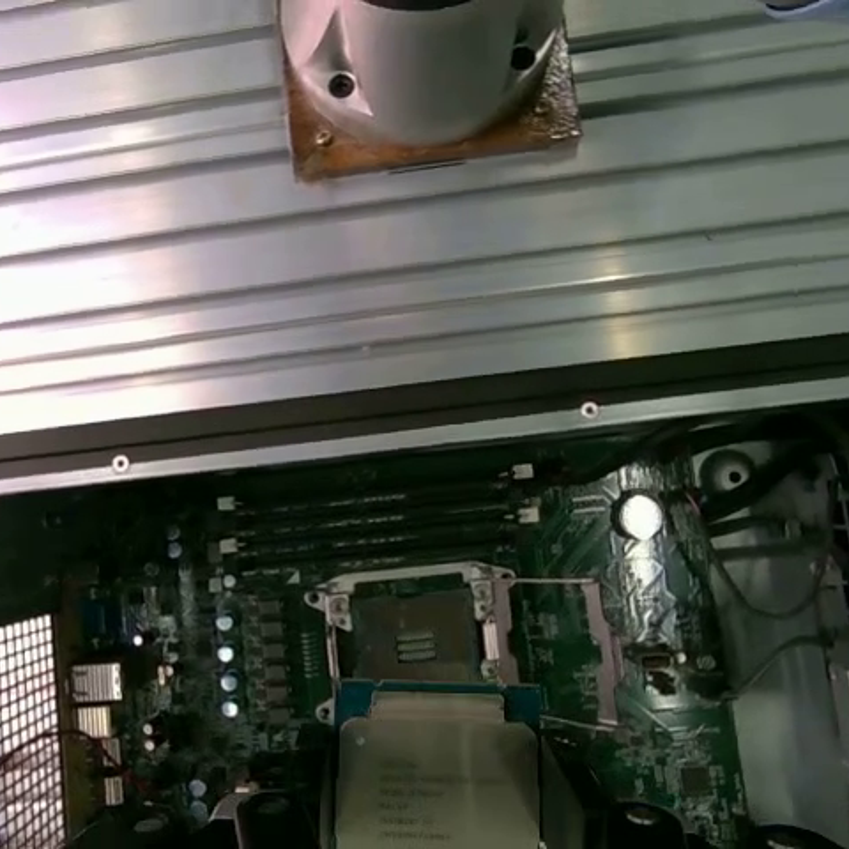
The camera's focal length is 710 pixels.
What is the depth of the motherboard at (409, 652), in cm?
33.2
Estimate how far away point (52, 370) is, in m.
0.398
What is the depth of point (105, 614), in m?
0.351
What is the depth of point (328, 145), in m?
0.385
